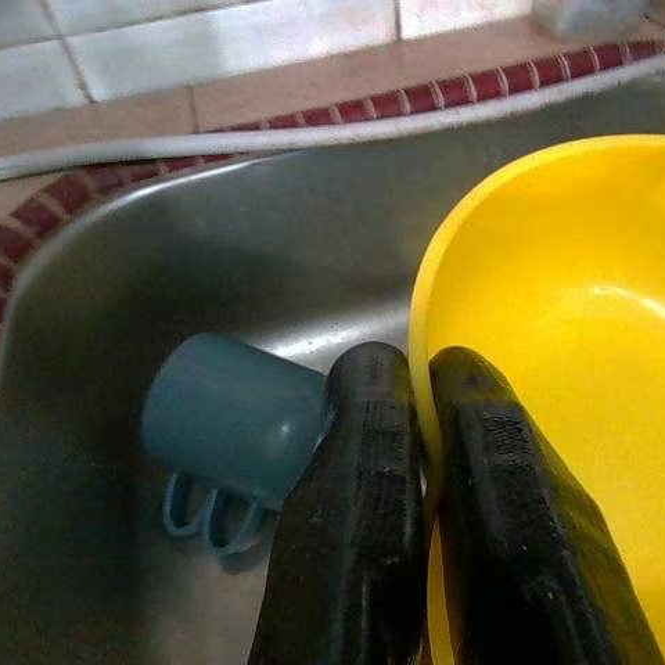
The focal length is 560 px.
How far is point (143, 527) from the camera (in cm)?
28.9
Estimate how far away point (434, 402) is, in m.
0.085
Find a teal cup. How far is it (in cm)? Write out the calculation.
Location: (232, 417)
Edges: (186, 535), (263, 351)
Span in pixels = √((263 - 186)² + (535 - 351)²) = 199 px
Physical span ≈ 10.6 cm
Distance from the camera = focal length · physical span / span in pixels = 560 · 10.6 / 199 = 29.8 cm
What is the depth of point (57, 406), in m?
0.243
